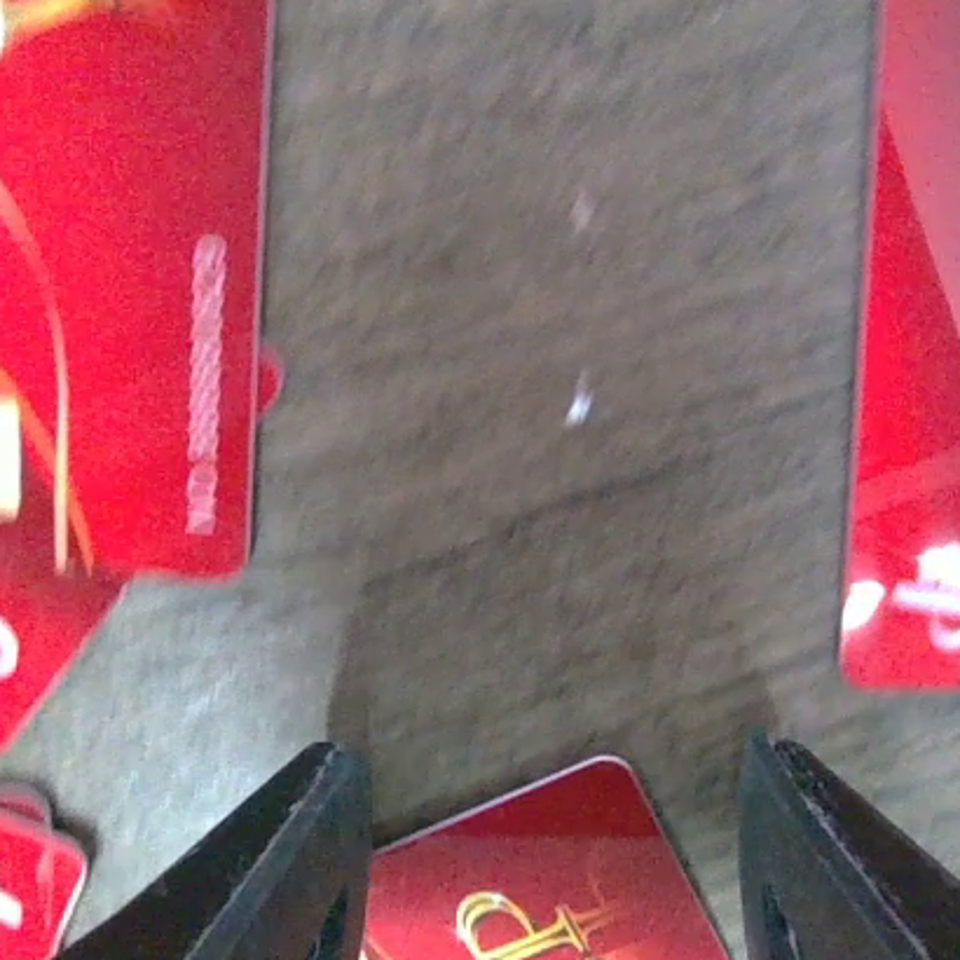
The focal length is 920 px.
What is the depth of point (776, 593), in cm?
8.6
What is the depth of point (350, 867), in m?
0.089
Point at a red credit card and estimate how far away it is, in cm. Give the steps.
Location: (544, 914)
Opposite edges: (371, 895), (694, 895)
Span in the image = 694 − 371 = 323 px
Real span ≈ 3.3 cm
Depth = focal length × real span ÷ span in the image = 920 × 3.3 ÷ 323 = 9.4 cm
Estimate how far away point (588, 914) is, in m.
0.094
